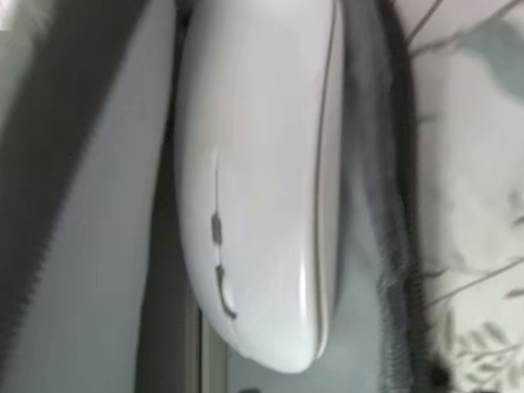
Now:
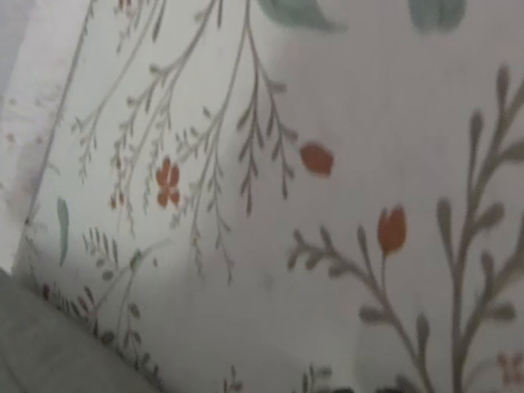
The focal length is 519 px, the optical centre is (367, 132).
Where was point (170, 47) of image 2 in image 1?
out of view
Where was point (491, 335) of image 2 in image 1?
out of view
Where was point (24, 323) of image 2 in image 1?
hidden
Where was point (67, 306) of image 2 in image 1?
hidden
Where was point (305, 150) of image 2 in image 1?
out of view
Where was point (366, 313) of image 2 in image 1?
out of view
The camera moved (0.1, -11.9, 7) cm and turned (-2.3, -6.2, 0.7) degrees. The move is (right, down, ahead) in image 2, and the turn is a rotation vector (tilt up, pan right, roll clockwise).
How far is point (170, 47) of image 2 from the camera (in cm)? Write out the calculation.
Match in image 1: out of view, so can't triangulate
Estimated depth ≈ 15.2 cm
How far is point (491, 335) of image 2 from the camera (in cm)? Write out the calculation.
Match in image 1: out of view, so can't triangulate
Estimated depth ≈ 8.5 cm
